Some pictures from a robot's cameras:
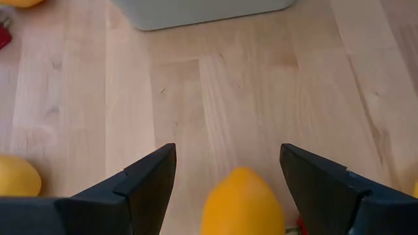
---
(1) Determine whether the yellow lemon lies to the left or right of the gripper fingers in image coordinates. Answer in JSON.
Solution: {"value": "left"}
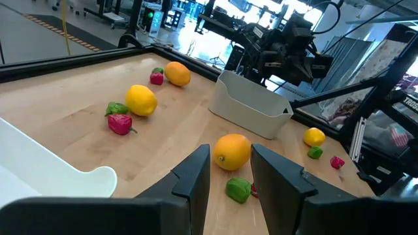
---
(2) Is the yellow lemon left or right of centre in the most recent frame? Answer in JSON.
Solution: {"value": "left"}
